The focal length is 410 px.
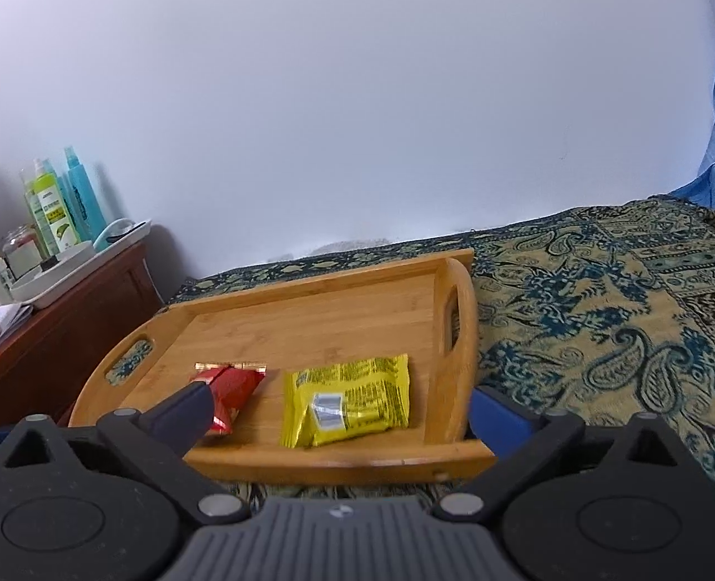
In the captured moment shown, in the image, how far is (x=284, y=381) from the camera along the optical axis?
301 mm

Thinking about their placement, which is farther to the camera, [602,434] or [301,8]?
[301,8]

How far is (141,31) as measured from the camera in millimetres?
534

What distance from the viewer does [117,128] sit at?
0.629 m

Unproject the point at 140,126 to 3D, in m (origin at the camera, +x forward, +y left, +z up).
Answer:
(0.620, 0.382, 0.291)

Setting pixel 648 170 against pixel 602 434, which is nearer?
pixel 602 434

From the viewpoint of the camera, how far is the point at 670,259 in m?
0.326

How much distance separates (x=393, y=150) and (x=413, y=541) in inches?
22.70

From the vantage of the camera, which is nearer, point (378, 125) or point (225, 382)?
point (225, 382)

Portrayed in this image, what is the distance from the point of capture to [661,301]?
277 millimetres

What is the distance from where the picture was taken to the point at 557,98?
19.24 inches

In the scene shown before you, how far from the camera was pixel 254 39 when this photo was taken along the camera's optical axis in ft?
1.719

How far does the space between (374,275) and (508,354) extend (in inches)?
7.19

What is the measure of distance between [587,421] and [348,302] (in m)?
0.259

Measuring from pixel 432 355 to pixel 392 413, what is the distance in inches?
2.95

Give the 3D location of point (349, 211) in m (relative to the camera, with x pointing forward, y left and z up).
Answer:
(0.632, 0.012, 0.121)

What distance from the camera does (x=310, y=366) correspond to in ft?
1.093
